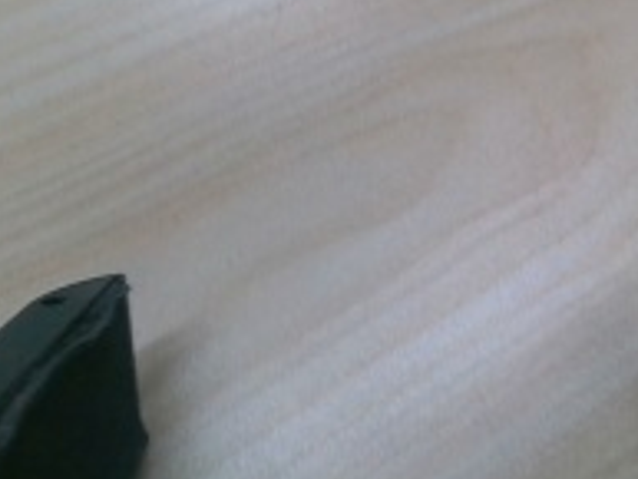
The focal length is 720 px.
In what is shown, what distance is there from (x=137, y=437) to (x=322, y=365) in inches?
1.13

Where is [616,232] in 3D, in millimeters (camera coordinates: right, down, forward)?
(49, -1, 117)

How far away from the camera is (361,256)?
0.386 feet

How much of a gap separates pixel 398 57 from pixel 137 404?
7.9 cm

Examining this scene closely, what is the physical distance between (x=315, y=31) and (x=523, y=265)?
6.1 cm

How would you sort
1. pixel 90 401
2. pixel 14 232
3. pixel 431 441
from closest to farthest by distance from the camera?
pixel 90 401, pixel 431 441, pixel 14 232

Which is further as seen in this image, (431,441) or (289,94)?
(289,94)

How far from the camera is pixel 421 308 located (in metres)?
0.113

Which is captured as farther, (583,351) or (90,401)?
(583,351)

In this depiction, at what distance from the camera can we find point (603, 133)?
0.127 metres

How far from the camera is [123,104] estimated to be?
0.441 feet

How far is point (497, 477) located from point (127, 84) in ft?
0.312

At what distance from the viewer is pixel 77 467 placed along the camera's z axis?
74mm

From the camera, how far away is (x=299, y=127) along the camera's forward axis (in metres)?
0.130

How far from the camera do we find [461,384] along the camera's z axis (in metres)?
0.106

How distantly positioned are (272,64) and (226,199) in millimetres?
30

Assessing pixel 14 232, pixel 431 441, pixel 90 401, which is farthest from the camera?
pixel 14 232

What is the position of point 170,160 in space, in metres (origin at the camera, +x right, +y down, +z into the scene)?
(-0.026, -0.014, 0.128)

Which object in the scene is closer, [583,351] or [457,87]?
[583,351]

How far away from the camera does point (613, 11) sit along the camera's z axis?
0.140 meters

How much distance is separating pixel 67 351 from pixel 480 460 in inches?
2.32

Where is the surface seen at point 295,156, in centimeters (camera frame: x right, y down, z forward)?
(-0.4, -1.4, 12.7)

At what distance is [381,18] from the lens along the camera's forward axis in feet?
0.464
